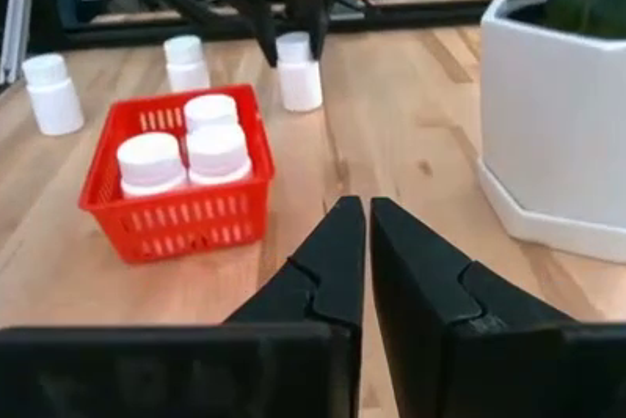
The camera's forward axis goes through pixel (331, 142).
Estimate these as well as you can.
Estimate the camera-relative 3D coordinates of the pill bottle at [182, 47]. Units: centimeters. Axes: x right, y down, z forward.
(-14.1, -8.5, 49.2)

